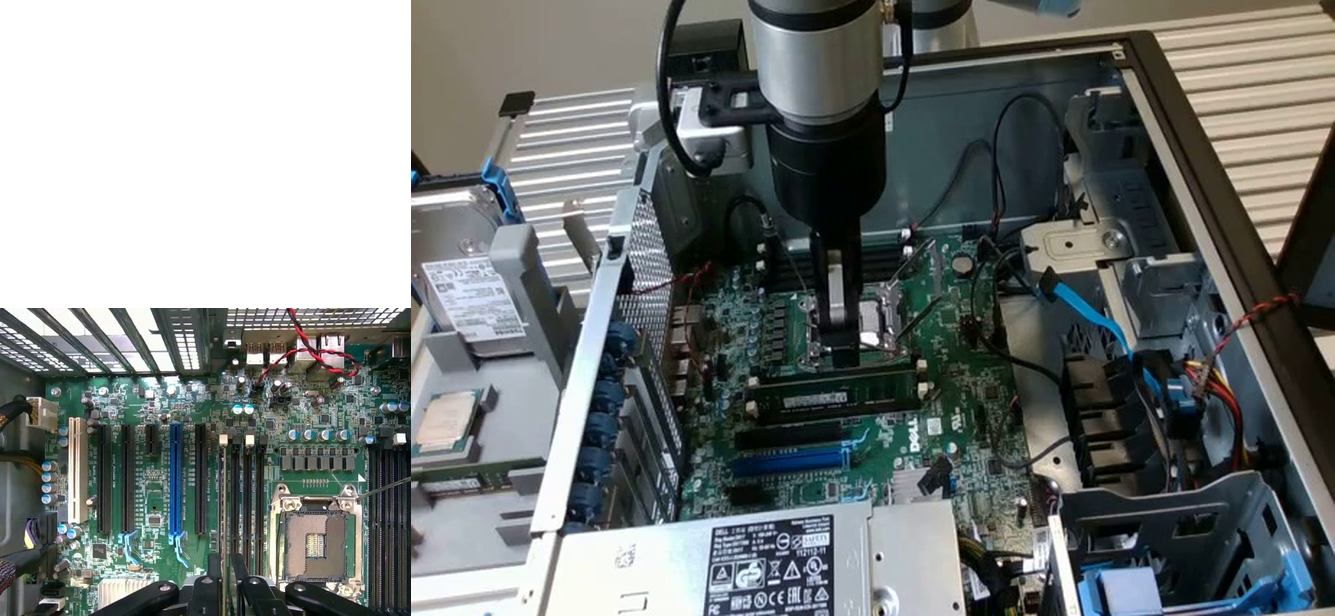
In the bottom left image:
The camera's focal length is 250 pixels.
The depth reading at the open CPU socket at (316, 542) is 20.9 cm.
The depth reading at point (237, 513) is 21.1 cm.
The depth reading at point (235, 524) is 21.1 cm.
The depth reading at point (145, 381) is 21.7 cm.
